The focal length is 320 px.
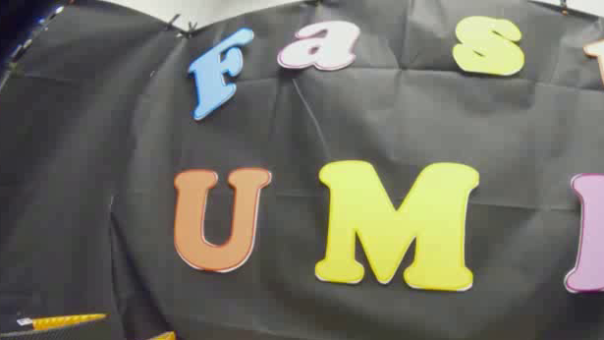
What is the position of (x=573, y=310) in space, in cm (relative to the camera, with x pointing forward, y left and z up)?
(43.7, -58.8, -32.6)

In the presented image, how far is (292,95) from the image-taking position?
2.838 feet

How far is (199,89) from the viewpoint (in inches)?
40.01

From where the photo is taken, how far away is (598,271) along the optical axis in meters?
0.43

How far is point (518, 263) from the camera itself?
52.6cm

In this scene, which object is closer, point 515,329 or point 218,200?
point 515,329

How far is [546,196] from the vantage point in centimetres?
54.8

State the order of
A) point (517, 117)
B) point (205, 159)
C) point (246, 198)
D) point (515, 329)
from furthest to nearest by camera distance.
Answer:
point (205, 159) → point (246, 198) → point (517, 117) → point (515, 329)

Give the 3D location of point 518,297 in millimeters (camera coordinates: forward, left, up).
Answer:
(503, -453, -295)

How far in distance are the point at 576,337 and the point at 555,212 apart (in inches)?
14.01

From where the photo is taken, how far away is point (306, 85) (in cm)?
86.0

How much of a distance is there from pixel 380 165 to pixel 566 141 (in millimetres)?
467

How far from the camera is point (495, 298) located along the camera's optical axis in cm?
52.4

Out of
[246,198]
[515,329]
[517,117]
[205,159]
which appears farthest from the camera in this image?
[205,159]

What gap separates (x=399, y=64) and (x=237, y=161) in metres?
0.52

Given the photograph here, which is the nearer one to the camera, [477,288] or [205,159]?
[477,288]

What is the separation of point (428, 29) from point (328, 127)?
45.2 cm

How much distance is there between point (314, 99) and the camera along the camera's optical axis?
83.6 centimetres

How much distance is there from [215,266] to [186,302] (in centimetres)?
16.5

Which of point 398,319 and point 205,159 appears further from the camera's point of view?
point 205,159

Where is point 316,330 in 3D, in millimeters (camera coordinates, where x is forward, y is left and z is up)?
(656, -14, -418)

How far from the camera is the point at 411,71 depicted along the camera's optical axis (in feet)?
2.55

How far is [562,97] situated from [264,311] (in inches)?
39.07
